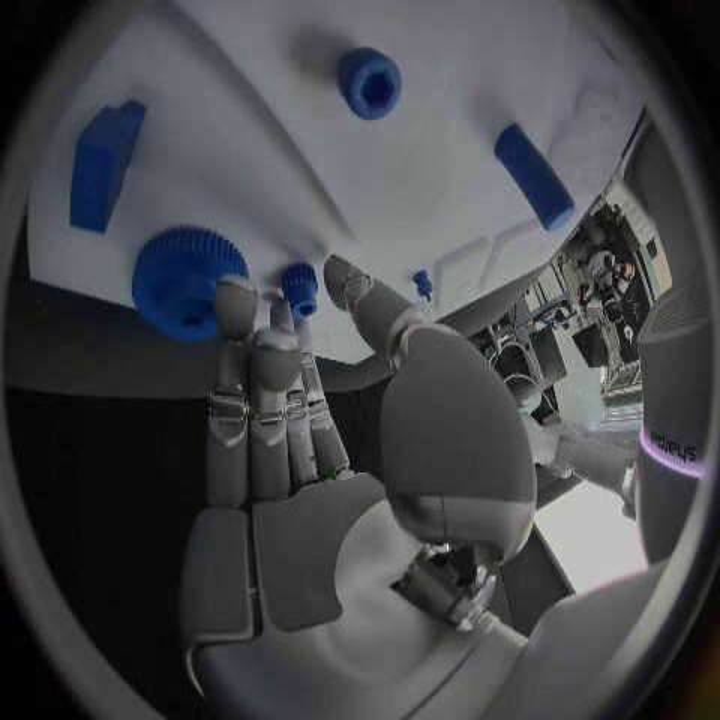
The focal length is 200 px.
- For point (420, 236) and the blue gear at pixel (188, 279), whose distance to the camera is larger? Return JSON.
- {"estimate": "point (420, 236)"}
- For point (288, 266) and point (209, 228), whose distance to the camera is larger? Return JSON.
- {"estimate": "point (288, 266)"}
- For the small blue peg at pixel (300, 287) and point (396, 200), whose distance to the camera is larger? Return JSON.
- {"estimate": "small blue peg at pixel (300, 287)"}
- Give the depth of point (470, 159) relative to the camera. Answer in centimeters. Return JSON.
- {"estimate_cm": 6.5}
